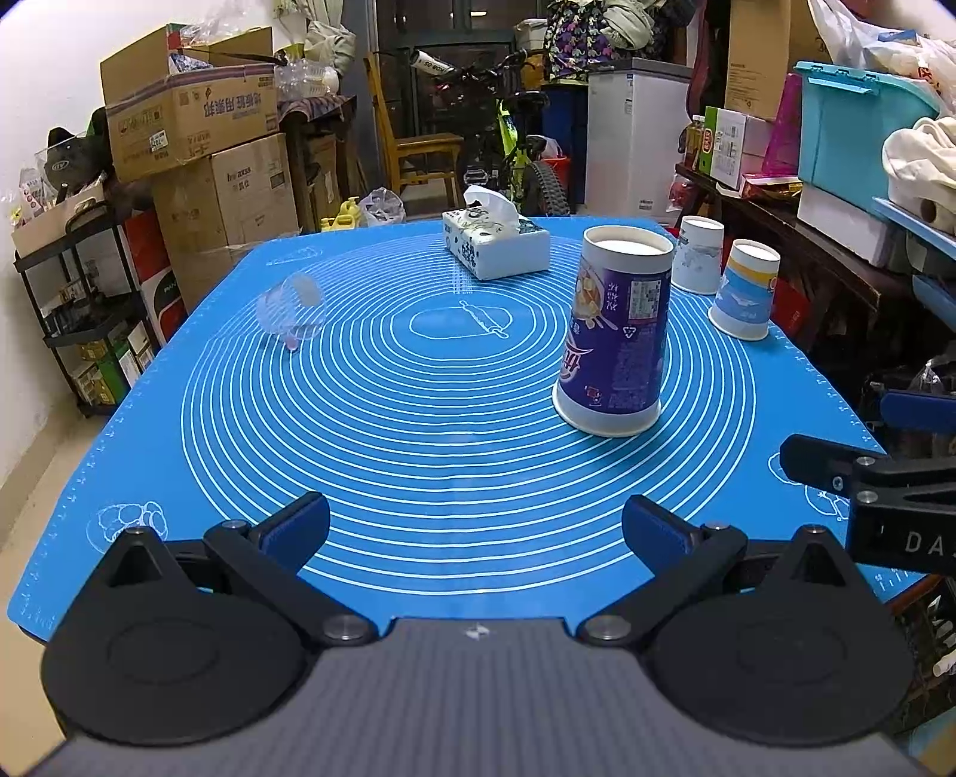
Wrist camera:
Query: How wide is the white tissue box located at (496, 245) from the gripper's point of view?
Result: 3.4in
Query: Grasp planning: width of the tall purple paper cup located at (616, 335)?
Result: 2.4in
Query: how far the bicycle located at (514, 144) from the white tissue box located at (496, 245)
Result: 38.9in
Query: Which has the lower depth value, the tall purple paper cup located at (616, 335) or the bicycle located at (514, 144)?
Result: The tall purple paper cup
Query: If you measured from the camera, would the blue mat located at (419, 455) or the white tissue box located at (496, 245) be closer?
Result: The blue mat
